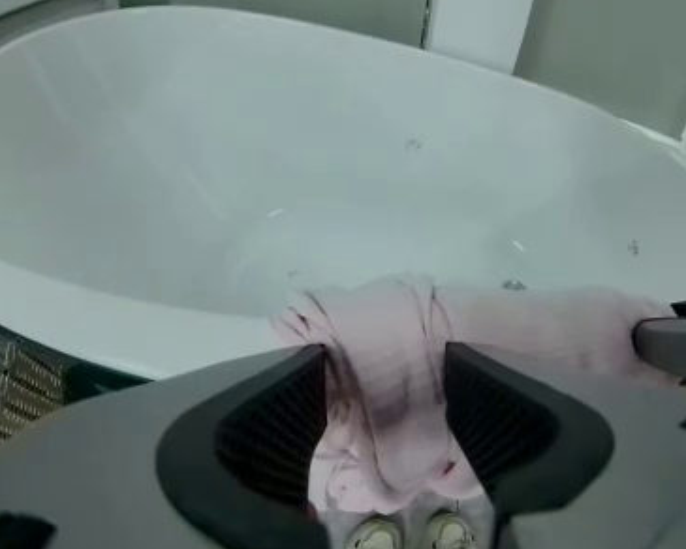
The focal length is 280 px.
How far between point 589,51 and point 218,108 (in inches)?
39.39

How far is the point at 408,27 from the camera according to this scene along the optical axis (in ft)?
1.782

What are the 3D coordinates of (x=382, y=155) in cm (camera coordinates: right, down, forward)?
(9.1, -28.3, 63.0)

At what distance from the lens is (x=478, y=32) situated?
0.419m

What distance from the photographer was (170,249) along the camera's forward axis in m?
0.618

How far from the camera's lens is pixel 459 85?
489mm

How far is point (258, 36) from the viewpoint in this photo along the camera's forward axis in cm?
47.7

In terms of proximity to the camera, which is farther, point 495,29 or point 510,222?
point 510,222

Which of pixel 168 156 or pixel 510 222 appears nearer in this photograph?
pixel 168 156

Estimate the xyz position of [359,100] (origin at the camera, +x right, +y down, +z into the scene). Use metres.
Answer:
(0.029, -0.381, 0.548)

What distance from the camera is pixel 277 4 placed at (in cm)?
55.7

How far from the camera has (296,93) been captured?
1.793 feet

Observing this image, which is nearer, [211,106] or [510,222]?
[211,106]

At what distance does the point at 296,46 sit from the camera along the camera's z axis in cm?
48.6

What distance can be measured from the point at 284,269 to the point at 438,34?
64.5cm

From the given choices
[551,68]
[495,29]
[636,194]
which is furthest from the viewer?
[551,68]

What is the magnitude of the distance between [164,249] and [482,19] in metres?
0.869

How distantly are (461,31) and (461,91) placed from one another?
137 mm

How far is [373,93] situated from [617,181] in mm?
655

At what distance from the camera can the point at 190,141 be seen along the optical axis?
1.882 feet

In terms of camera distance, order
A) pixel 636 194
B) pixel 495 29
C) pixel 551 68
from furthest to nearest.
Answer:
1. pixel 551 68
2. pixel 636 194
3. pixel 495 29

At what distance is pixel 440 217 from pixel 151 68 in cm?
79.1

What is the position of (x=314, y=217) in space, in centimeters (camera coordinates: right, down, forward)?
(-7.5, -14.6, 72.6)
